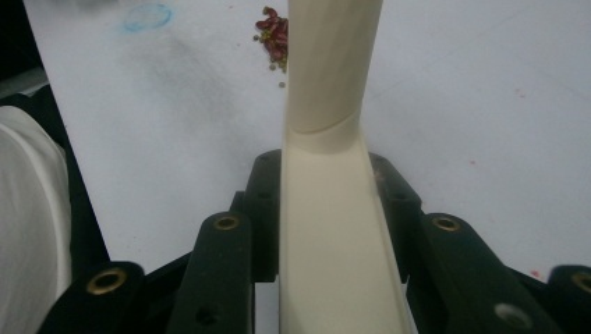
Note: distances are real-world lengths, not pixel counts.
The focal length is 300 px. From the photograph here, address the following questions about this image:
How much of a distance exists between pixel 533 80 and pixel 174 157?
28.8cm

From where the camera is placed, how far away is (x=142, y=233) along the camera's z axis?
196mm

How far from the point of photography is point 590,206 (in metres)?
0.190

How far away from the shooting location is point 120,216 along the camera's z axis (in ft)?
0.664

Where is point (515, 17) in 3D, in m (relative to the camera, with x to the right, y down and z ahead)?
(0.204, -0.139, 0.279)

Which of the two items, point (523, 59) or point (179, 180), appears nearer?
point (179, 180)

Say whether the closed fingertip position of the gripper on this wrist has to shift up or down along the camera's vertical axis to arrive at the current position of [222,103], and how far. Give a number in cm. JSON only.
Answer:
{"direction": "up", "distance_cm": 5.8}

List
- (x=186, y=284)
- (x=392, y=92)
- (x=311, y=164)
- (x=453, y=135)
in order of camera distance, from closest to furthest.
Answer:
1. (x=186, y=284)
2. (x=311, y=164)
3. (x=453, y=135)
4. (x=392, y=92)

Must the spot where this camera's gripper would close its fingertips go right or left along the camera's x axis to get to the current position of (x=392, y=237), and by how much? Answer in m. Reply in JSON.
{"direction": "right", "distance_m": 0.017}

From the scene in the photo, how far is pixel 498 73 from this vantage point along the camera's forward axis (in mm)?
247

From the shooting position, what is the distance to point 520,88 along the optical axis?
0.781ft

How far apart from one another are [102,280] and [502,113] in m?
0.265

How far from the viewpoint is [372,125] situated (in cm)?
22.7

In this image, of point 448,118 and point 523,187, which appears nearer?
point 523,187

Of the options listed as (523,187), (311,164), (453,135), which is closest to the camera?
(311,164)

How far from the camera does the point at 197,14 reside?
305mm

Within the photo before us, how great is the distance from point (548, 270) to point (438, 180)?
7.7 cm

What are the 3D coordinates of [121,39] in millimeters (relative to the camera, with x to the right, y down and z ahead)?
(-169, -124, 293)

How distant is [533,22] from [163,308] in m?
0.360

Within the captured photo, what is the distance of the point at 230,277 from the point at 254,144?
17.4cm

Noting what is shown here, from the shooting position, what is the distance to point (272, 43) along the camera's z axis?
273mm

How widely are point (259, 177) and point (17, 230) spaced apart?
22.8 centimetres

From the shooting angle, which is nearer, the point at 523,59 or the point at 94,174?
the point at 94,174

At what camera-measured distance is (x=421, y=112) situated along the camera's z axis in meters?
0.231

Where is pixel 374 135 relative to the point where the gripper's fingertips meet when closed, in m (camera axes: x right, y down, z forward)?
(0.050, -0.029, 0.111)

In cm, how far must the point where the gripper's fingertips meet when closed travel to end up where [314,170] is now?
2.0

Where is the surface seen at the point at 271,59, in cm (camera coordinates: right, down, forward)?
(-2.1, -9.5, 26.6)
